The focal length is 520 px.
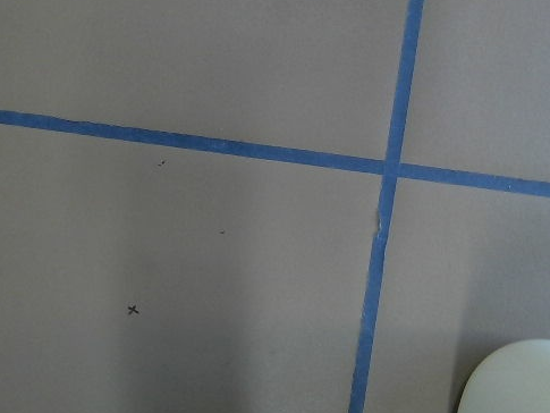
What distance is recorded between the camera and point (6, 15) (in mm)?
364

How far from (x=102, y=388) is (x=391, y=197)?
0.25 meters

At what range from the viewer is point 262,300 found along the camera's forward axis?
0.37m

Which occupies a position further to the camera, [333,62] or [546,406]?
[333,62]

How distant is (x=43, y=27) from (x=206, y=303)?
22.8 centimetres

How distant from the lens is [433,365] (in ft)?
1.22

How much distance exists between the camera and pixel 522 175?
0.36 metres

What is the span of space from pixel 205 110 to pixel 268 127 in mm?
45

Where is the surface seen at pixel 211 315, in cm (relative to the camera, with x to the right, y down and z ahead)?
(-4.5, 7.8, 37.2)

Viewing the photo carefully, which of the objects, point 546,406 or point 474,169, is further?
point 474,169

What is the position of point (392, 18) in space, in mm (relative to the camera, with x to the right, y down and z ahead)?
(81, -129, 361)

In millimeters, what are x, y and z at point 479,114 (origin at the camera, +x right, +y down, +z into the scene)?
(139, -63, 363)

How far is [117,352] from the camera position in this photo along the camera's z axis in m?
0.37

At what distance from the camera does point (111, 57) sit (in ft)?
1.20

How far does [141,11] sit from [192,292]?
201 mm

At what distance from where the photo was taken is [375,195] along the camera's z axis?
1.204 feet

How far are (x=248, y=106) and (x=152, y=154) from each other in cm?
7.6

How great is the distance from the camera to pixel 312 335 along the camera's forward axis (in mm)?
372

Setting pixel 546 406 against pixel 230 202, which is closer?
pixel 546 406

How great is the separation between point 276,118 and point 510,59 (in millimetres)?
164

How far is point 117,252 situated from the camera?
37.1 centimetres
